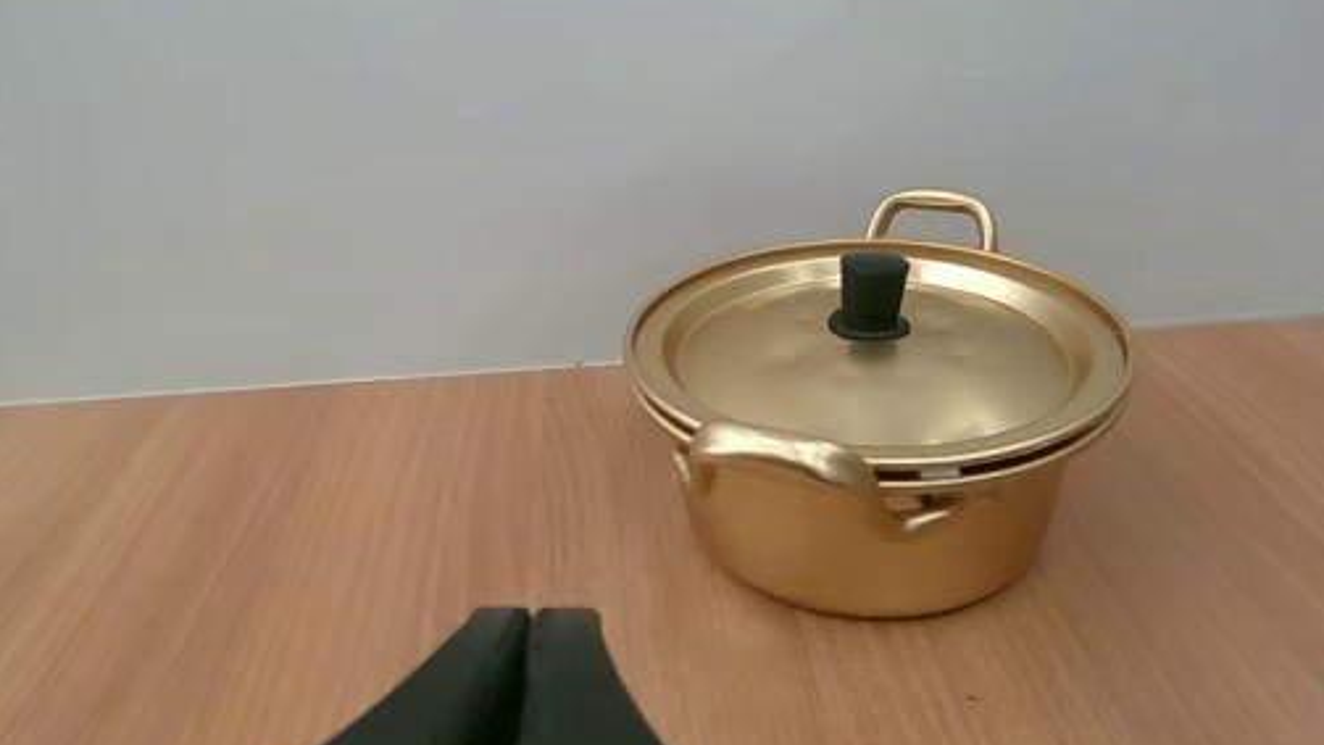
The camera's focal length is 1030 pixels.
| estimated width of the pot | 164mm |
